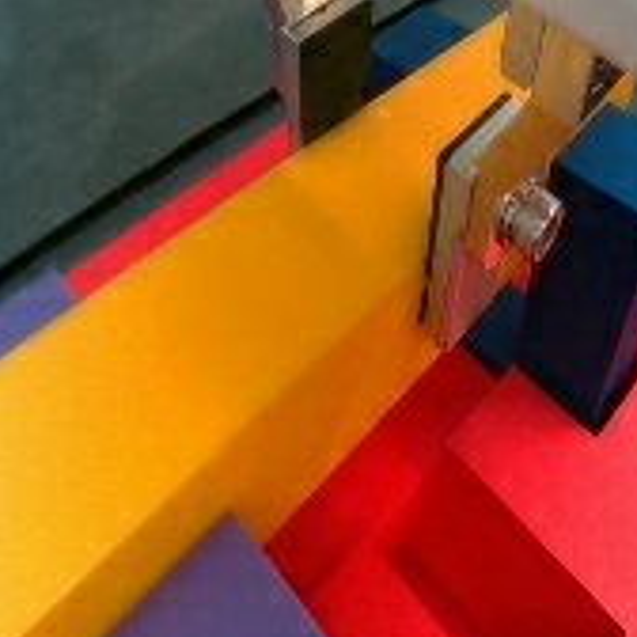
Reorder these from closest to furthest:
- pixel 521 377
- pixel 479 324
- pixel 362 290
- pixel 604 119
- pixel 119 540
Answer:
1. pixel 119 540
2. pixel 362 290
3. pixel 604 119
4. pixel 521 377
5. pixel 479 324

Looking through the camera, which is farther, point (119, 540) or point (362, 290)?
point (362, 290)

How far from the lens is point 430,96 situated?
15.1 centimetres

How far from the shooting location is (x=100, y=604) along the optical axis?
0.310 ft

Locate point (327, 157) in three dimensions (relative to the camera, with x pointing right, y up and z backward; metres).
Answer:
(0.002, 0.028, -0.139)

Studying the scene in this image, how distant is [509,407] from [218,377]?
0.359 ft

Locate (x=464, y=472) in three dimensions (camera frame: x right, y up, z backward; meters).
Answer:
(0.044, -0.035, -0.175)

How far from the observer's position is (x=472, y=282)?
12.5 cm

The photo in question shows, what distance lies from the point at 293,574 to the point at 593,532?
3.34 inches

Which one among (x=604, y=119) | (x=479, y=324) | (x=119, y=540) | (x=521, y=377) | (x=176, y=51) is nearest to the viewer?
(x=119, y=540)

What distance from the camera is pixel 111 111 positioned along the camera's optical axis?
33.1 centimetres

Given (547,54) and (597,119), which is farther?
(597,119)

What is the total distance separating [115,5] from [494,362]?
25.6 centimetres

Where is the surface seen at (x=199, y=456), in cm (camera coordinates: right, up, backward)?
(-2.0, -1.7, -9.9)

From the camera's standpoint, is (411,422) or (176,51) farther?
(176,51)

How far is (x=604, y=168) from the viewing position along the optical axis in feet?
0.487

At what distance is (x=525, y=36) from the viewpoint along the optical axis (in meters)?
0.106

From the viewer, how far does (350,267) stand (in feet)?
0.396

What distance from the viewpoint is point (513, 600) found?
0.581 feet

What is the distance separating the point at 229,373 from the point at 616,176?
4.12 inches

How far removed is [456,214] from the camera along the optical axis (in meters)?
0.109

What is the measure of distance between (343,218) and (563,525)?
0.304 feet

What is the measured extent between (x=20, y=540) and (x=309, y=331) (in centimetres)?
5.4
